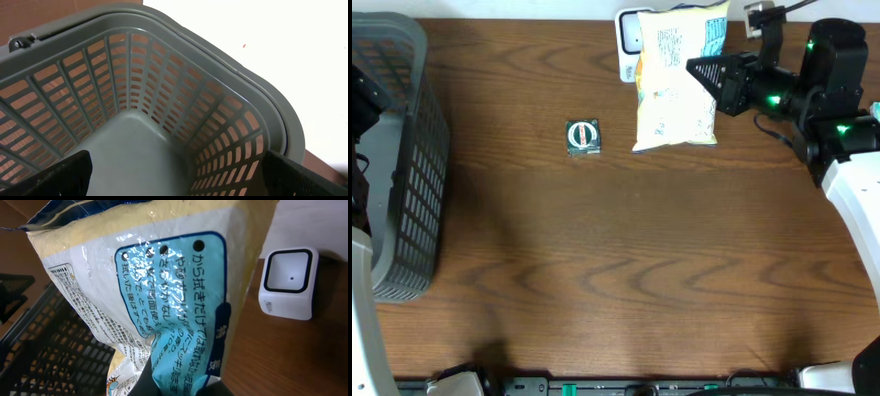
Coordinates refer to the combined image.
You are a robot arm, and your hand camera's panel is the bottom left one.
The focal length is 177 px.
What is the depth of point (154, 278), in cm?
6.7
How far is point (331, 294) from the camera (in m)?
0.334
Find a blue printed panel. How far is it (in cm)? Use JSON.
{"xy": [179, 292], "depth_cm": 6.4}
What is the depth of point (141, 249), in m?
0.067
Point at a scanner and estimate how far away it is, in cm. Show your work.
Pixel: (288, 281)
Edges: (283, 317), (291, 248)
Apparent size = √((291 - 283)² + (317 - 248)²) = 69 px
Physical size ≈ 13.6 cm
Distance from the camera = focal length · physical size / apparent size = 177 · 13.6 / 69 = 34.9 cm
